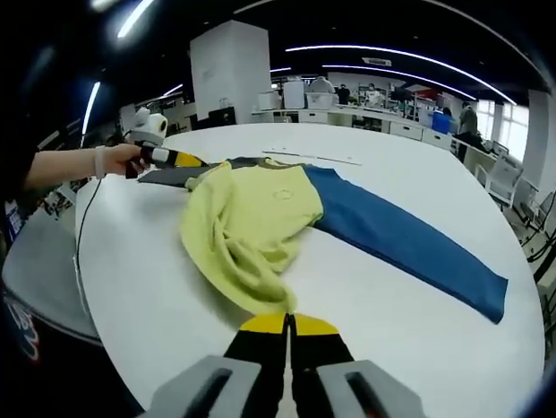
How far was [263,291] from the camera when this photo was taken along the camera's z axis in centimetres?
13.4

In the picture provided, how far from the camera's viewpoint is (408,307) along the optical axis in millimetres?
127

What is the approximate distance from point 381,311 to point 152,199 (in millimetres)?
462

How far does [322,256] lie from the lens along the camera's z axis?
197mm

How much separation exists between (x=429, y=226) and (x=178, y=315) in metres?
0.336

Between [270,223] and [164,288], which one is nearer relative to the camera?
[164,288]

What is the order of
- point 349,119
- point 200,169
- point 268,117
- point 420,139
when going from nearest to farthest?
point 200,169 < point 420,139 < point 268,117 < point 349,119

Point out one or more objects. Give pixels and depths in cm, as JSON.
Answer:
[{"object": "round white table", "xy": [374, 174], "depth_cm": 37.4}, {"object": "white strip", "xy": [312, 156], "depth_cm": 48.2}, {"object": "long-sleeved garment", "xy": [258, 210], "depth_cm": 26.9}, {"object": "blue sleeve", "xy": [401, 241], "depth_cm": 19.7}]

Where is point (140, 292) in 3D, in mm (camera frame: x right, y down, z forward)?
(-163, 93, 161)

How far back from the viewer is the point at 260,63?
2549 millimetres

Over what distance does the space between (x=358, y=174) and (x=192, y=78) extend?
3514mm

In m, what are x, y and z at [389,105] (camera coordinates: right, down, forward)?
(3.258, -3.178, 4.308)

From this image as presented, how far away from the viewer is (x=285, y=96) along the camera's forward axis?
2.187 metres

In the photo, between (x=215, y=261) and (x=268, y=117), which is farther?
(x=268, y=117)

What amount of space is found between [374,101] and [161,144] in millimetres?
5866

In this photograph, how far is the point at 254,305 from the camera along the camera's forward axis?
0.129 m

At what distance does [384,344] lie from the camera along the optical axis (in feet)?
0.340

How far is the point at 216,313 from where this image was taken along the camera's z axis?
14.5cm
